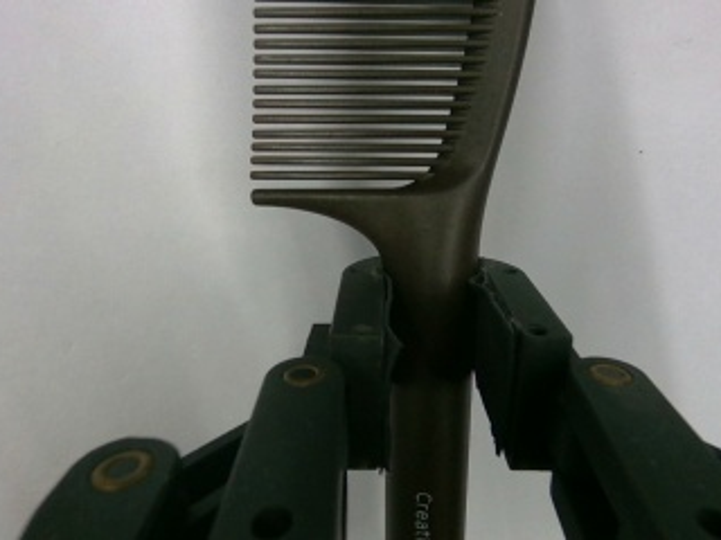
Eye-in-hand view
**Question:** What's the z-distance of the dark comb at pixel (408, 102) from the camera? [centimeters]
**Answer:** 7.7

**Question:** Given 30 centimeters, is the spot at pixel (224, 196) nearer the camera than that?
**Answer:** Yep.

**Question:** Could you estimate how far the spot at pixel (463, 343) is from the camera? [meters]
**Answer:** 0.085

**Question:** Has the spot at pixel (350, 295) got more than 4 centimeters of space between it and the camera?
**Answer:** Yep.

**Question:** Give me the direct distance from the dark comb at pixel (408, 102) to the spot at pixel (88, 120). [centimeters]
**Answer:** 8.9

